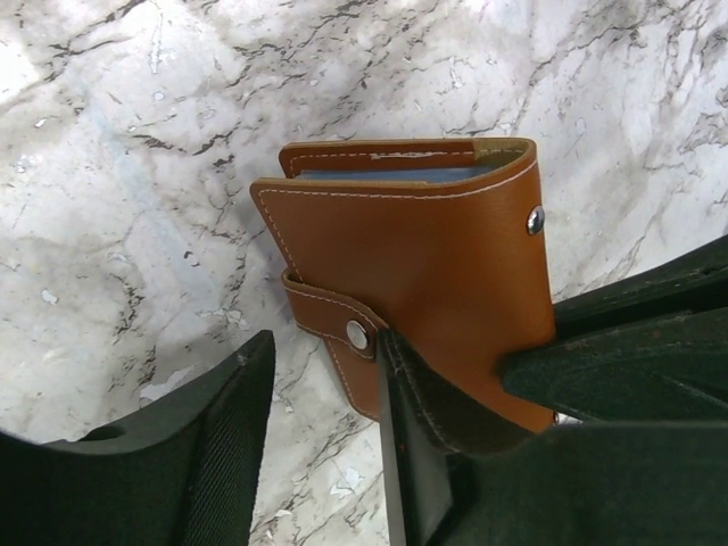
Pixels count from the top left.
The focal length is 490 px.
Input: What's the spatial distance between point 66,312 and point 149,270?
Options: 1.7 inches | 0.3 inches | 1.0 inches | 0.6 inches
Output: 1.0 inches
Input: Who's closer to the camera, point 140,226 or point 224,348?
Options: point 224,348 | point 140,226
Output: point 140,226
Input: Guess how far point 337,281 is from the lens.
Options: 2.7 inches | 5.8 inches
Output: 5.8 inches
Input: For point 149,270 and point 328,415, which is farther from the camera?
Options: point 328,415 | point 149,270
Output: point 328,415
